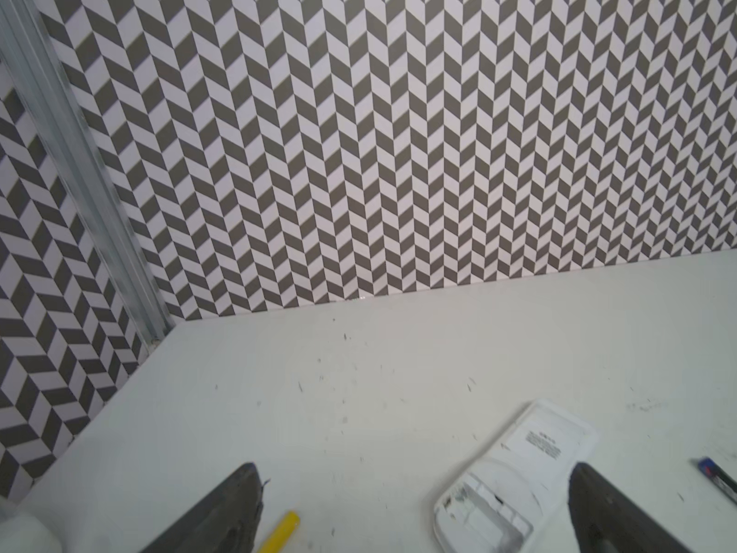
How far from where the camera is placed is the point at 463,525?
7.19 inches

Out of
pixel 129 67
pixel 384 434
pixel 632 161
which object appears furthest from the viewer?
pixel 632 161

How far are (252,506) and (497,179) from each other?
50.2 cm

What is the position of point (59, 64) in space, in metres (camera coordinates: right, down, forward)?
(-0.339, -0.216, 0.419)

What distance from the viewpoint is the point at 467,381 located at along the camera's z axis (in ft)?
0.99

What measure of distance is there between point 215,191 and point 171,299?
175 mm

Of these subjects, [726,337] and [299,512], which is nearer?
[299,512]

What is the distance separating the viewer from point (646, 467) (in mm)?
197

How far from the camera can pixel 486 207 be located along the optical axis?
49.2 cm

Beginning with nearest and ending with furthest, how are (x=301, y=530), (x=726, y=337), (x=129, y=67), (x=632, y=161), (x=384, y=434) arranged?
1. (x=301, y=530)
2. (x=384, y=434)
3. (x=726, y=337)
4. (x=129, y=67)
5. (x=632, y=161)

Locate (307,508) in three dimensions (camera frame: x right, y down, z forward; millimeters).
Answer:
(-43, 154, 215)

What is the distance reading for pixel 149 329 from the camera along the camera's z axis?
496 mm

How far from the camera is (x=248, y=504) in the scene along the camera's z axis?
0.09m

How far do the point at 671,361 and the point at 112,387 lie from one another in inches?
26.37

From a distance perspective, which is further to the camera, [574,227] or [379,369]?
[574,227]

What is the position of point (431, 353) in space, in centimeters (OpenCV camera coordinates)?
(7.7, 8.6, 35.3)

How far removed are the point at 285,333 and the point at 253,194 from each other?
0.19m

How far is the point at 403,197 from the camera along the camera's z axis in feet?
1.58

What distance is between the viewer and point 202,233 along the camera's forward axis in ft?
1.59

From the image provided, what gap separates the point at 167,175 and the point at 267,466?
1.253 feet

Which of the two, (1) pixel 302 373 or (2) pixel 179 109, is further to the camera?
(2) pixel 179 109

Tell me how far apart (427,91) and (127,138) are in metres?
0.39

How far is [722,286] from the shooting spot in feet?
1.33
